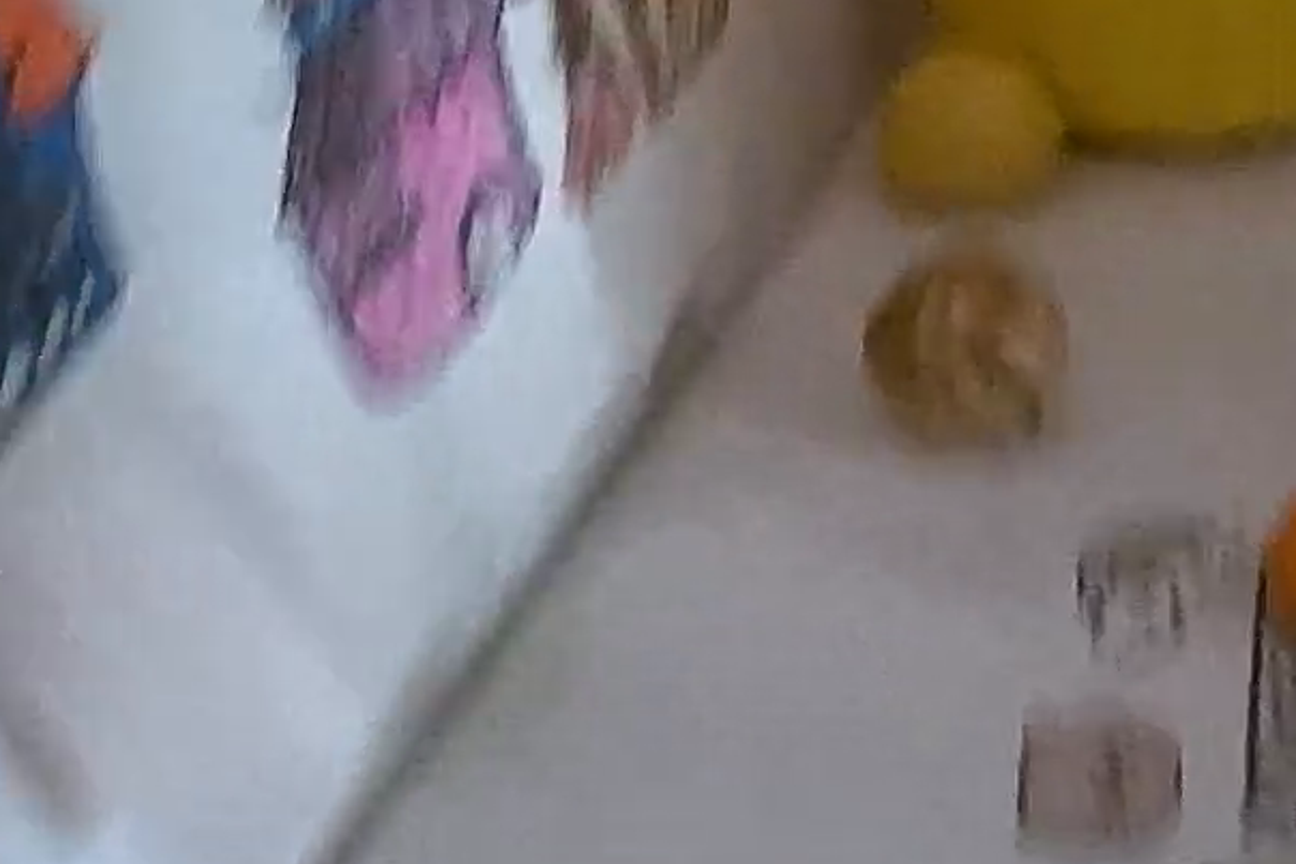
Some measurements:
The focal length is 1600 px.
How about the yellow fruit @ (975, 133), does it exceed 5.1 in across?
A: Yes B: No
B
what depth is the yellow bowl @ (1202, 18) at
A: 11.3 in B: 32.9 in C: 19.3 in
C
